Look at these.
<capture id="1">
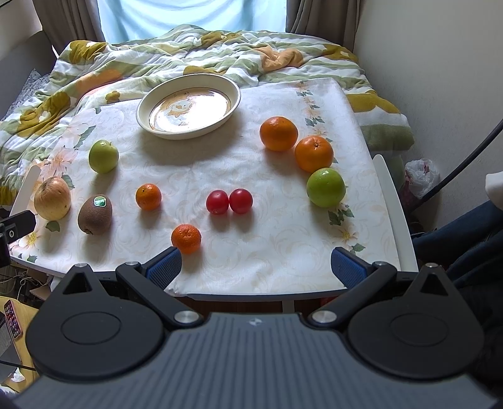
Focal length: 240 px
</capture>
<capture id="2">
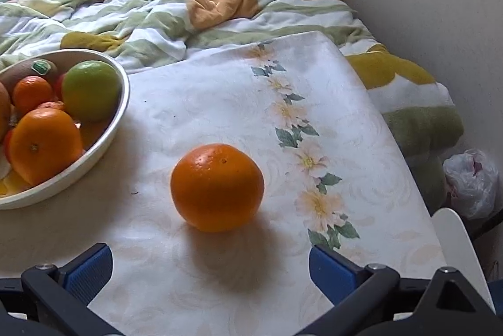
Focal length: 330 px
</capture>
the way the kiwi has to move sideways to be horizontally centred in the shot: right.
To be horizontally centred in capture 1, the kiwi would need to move right.
